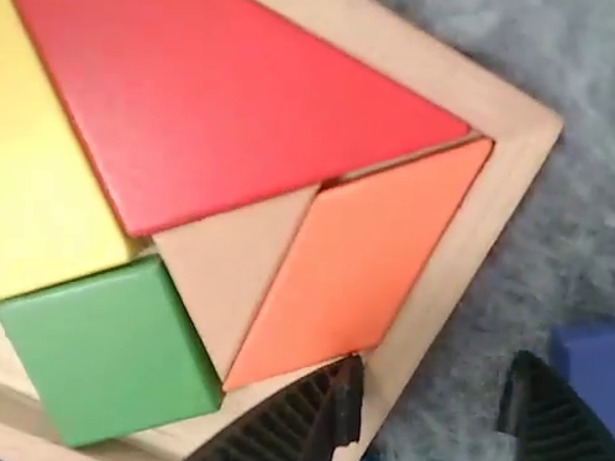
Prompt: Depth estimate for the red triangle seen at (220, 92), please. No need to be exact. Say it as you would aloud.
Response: Four inches.

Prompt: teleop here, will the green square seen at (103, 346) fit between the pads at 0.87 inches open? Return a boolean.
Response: False

